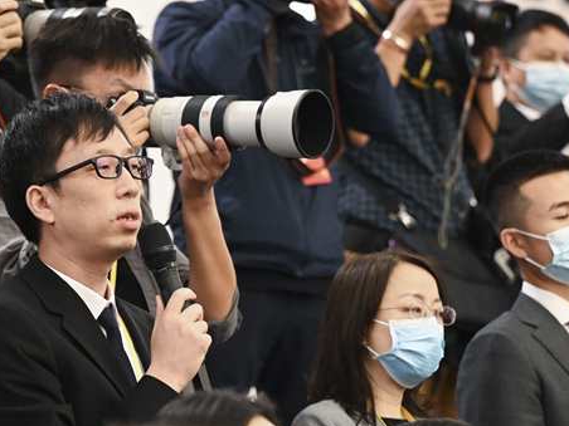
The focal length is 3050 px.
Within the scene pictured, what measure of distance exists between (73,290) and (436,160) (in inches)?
126

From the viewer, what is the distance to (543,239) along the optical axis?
7053 millimetres

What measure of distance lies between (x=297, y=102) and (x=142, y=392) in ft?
2.61

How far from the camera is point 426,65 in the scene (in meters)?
8.56

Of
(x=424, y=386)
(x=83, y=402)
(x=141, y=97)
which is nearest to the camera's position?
(x=83, y=402)

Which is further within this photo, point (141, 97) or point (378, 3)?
point (378, 3)

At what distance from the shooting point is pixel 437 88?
28.1ft

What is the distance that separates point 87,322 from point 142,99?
2.87 ft

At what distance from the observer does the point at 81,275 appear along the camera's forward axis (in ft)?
17.3

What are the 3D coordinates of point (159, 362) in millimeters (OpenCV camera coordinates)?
(-201, 240, 4887)

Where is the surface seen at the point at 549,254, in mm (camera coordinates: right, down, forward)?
(609, 96, 7026)

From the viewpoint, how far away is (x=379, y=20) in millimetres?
8611

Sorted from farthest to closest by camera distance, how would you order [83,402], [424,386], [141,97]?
[424,386] > [141,97] > [83,402]

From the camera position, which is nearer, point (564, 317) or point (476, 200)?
point (564, 317)

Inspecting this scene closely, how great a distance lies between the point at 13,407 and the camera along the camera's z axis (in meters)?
4.81

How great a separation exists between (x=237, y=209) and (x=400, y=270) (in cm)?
107

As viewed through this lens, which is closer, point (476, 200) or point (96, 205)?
point (96, 205)

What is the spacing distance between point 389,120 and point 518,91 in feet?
4.61

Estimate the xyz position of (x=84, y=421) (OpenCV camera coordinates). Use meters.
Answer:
(-0.32, 0.34, 4.95)

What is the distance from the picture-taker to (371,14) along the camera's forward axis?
8626 mm

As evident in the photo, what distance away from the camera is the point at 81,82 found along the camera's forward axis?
6167mm

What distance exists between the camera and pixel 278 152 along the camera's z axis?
5.45 m

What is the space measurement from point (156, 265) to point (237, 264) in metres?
1.74
